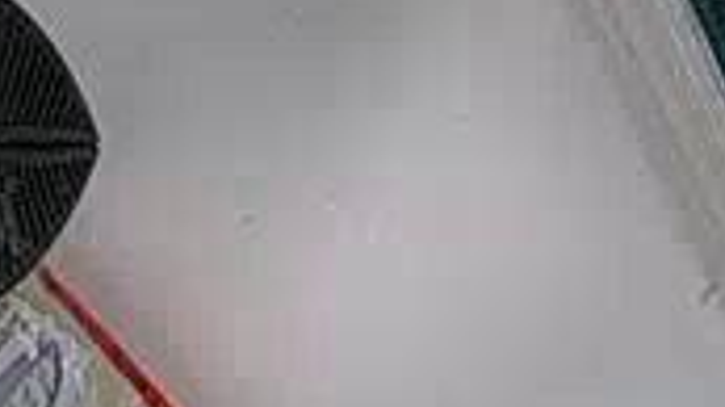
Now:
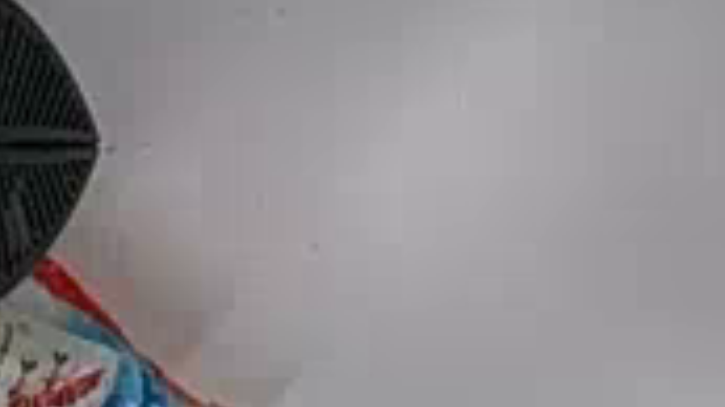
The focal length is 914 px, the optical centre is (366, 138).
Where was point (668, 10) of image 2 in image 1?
[513, 325]
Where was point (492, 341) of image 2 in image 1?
out of view
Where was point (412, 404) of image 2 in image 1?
out of view
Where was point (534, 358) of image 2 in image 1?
out of view
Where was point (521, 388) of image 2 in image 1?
out of view
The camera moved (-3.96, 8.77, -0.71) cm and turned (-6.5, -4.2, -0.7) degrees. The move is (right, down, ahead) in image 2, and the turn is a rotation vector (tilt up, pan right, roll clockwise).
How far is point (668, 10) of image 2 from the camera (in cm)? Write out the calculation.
Same point in image 1: (513, 325)
Lens distortion: small
Without the rotation = (513, 325) rotated by (6.5, 4.2, 0.7) degrees = (578, 223)
Parallax in y = 223 − 10 = 213 px
Pixels from centre = 223 − 138 = 85 px
Depth = (focal length × move down − pixels from centre × move ahead) / parallax = (914 × 8.77 − 85 × (-0.71)) / 213 = (8015.78 − (-60.35)) / 213 = 8076.13 / 213 = 37.9 cm
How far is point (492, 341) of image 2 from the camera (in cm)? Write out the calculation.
Same point in image 1: out of view, so can't triangulate
Estimated depth ≈ 33.7 cm
